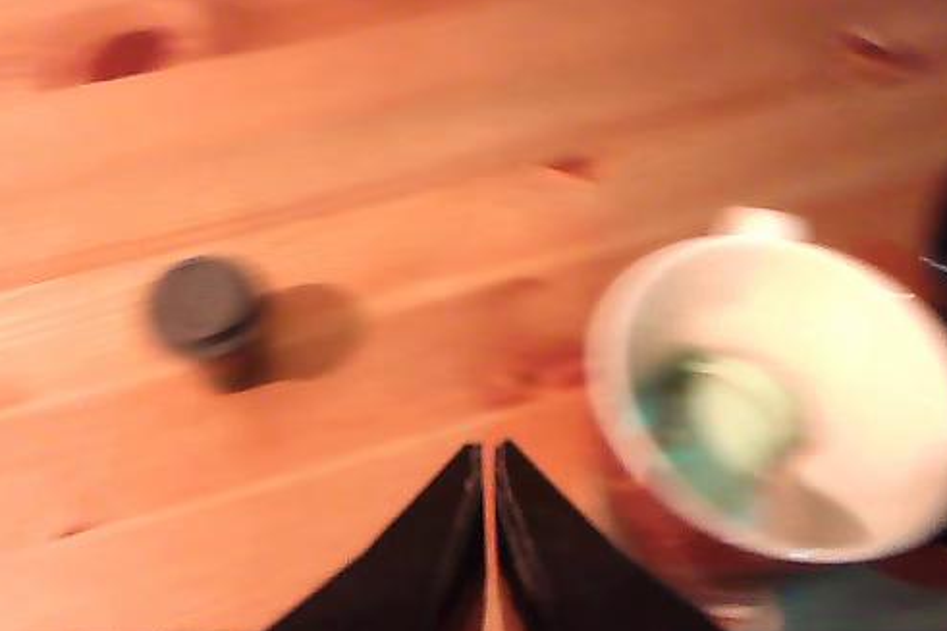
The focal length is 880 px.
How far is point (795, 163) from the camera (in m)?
0.340
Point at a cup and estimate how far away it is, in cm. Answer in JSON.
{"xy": [884, 458], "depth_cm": 21.6}
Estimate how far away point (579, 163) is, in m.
0.338
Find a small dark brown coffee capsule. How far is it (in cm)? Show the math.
Pixel: (207, 303)
Edges: (155, 326), (261, 322)
Apparent span = sqrt((261 - 155)^2 + (326 - 322)^2) = 106 px
Real span: about 2.9 cm
Distance from the camera = focal length * real span / apparent span = 880 * 2.9 / 106 = 24.1 cm
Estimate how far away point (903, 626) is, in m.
0.245
